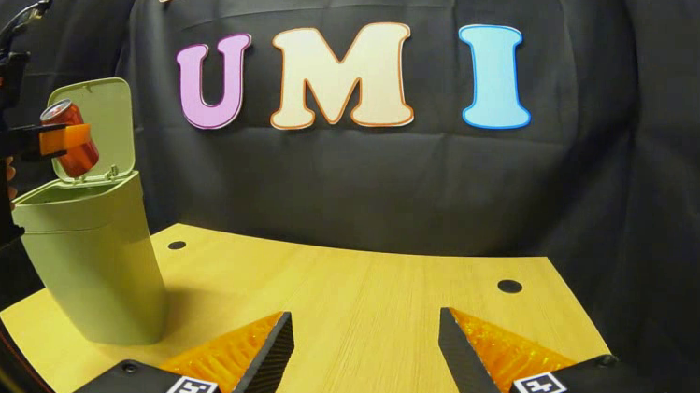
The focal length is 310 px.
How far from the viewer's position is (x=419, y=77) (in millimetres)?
631

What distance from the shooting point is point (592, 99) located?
0.53 m

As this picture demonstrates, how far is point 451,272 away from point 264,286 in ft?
1.23

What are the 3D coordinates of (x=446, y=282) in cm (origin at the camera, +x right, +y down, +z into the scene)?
(18.5, 18.6, 55.0)

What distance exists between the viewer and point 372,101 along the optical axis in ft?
2.19

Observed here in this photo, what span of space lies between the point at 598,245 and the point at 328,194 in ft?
2.41

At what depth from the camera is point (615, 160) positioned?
1.828ft

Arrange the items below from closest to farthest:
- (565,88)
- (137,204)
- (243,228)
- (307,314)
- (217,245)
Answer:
(137,204) → (307,314) → (565,88) → (217,245) → (243,228)

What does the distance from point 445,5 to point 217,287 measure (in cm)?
86.3

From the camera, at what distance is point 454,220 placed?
681 millimetres

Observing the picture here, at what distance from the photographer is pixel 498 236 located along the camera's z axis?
669 millimetres

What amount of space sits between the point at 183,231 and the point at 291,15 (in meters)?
0.74

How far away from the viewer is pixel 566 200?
614 millimetres

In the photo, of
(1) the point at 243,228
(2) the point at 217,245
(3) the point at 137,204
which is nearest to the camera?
(3) the point at 137,204

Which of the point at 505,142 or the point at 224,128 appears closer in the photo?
the point at 505,142

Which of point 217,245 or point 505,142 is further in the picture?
point 217,245

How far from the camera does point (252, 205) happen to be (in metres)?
0.81

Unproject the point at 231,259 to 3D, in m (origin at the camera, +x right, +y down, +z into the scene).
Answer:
(-0.267, 0.159, 0.642)

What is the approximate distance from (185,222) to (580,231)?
3.765 ft

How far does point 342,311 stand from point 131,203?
0.37m

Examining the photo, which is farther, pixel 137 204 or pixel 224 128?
pixel 224 128

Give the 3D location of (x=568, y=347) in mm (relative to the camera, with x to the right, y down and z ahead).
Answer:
(319, 250, 312)

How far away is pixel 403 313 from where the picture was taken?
46.0 centimetres
